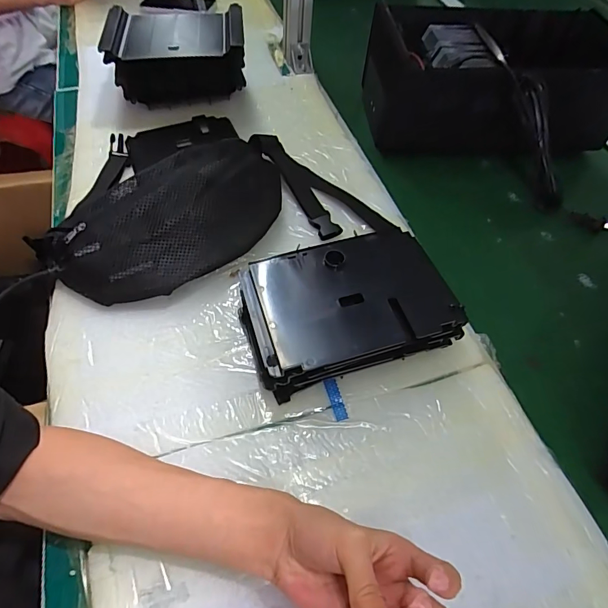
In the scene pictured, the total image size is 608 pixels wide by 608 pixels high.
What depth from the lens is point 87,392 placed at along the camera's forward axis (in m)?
0.39

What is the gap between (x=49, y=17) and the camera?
106.3cm

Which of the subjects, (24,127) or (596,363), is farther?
(24,127)

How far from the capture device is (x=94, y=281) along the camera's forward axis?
0.45 m

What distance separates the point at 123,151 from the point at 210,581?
1.759 ft

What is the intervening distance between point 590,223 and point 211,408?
54.5cm

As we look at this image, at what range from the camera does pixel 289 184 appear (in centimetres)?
54.6

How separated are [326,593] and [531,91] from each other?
0.62 meters

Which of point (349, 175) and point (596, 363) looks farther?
point (349, 175)

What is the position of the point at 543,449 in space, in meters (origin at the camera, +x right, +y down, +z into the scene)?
(0.219, 0.133, 0.372)

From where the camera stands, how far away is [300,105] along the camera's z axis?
675 mm

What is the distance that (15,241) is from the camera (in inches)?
44.64

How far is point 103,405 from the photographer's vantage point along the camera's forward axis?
38.2cm

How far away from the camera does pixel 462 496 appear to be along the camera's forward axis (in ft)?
1.14

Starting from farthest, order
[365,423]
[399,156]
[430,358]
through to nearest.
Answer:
1. [399,156]
2. [430,358]
3. [365,423]

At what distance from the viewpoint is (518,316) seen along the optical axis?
1.538 feet

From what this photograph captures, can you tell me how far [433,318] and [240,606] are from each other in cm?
27.7

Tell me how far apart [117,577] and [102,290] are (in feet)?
0.89

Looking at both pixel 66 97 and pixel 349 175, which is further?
pixel 66 97

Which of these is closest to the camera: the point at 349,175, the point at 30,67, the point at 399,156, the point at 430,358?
the point at 430,358

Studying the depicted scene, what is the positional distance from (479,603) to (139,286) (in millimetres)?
417

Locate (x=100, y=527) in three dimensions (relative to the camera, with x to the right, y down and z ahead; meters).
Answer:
(-0.146, 0.159, 0.291)

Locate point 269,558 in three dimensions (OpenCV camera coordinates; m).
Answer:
(-0.024, 0.177, 0.282)
